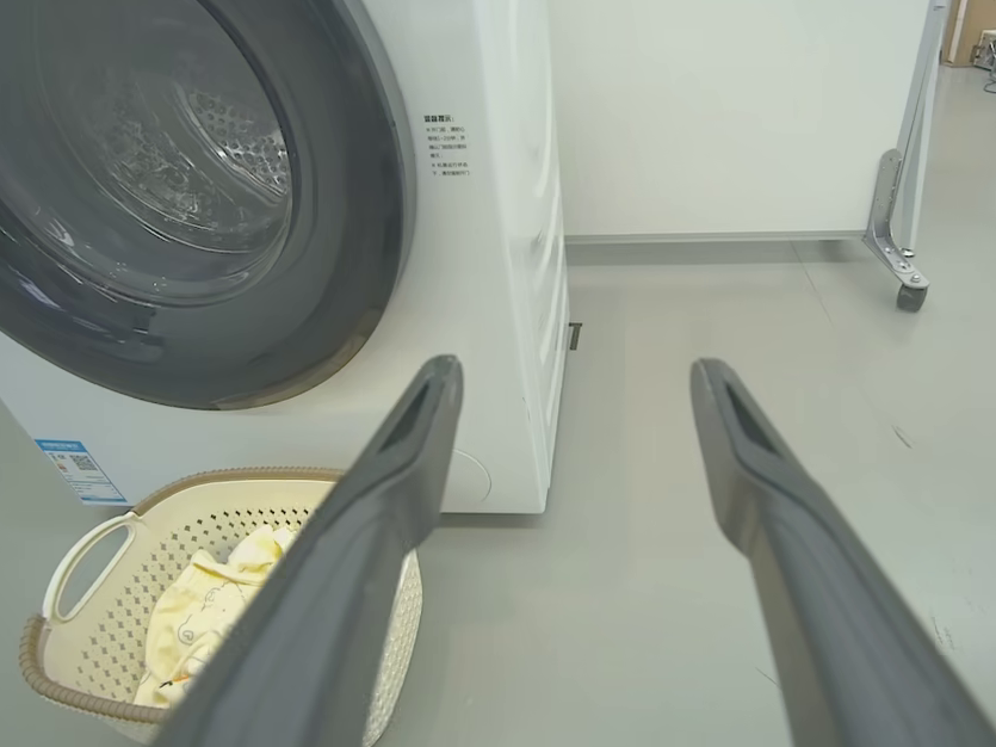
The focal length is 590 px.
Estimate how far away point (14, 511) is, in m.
0.719
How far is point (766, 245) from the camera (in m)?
1.204
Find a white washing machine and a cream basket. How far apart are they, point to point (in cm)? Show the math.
White washing machine: pixel (116, 38), depth ≈ 42.3 cm
Cream basket: pixel (84, 644), depth ≈ 45.8 cm
Gap across the image ≈ 47.3 cm
Depth gap = 45.8 − 42.3 = 3.5 cm
Total distance = √(gap across the image² + depth gap²) = √(47.3² + 3.5²) = 47.4 cm
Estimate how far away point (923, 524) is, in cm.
62.6
